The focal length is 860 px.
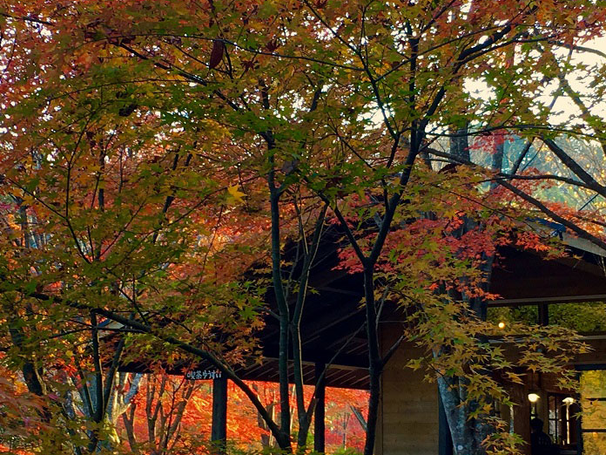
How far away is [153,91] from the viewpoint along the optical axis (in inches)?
203

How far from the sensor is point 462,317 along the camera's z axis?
8.58m

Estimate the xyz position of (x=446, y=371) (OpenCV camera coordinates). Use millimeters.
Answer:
(1182, 1189, 7059)

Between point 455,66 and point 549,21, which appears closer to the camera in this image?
point 455,66

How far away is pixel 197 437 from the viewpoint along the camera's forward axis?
6949mm

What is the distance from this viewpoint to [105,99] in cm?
527

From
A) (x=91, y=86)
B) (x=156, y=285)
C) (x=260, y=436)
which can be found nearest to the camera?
(x=91, y=86)

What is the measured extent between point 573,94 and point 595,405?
21.9 feet

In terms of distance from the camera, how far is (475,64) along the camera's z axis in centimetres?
626

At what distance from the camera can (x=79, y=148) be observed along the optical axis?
5.94 meters

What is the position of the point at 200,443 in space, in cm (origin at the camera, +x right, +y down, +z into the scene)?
(-74, 156, 621)

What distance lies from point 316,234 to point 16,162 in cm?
226

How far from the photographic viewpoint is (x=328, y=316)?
1470 centimetres

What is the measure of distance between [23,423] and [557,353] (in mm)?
10239

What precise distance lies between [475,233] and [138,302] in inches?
181

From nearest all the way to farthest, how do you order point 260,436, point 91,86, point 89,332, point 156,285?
point 91,86
point 156,285
point 89,332
point 260,436

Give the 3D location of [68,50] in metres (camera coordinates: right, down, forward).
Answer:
(-1.33, -1.00, 4.90)

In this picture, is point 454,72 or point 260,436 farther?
point 260,436

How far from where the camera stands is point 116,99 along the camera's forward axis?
522 centimetres

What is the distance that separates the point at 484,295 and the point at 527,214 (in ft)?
5.25

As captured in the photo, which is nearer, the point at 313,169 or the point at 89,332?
the point at 313,169

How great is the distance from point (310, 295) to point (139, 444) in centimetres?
820

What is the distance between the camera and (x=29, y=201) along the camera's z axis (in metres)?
5.53
